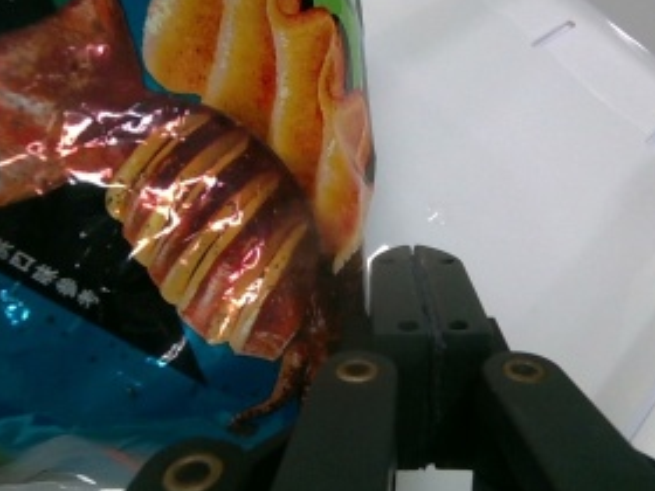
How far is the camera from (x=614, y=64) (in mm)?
221

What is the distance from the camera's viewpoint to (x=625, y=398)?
5.79 inches

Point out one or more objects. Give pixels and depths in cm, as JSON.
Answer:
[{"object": "white tray", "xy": [614, 209], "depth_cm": 18.2}, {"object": "crisp bag", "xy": [99, 246], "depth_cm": 6.6}]

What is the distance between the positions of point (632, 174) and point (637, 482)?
0.177 meters

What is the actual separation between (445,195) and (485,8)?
0.350ft

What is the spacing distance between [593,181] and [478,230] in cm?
5.7

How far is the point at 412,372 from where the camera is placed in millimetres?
78

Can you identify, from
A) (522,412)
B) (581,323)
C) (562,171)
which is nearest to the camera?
(522,412)

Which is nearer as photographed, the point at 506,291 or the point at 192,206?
the point at 192,206

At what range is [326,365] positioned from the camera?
2.84 inches

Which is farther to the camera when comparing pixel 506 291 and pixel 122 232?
pixel 506 291

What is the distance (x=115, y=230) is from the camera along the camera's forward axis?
6.7 cm

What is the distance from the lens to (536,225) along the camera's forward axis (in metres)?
0.173

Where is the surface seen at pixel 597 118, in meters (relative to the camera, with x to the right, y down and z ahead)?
(0.112, -0.053, 0.203)

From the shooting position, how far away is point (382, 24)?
0.205m

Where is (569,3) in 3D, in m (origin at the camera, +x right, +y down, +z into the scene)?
(0.116, -0.116, 0.236)

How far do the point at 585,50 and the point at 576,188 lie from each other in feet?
0.264

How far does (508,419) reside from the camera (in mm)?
61
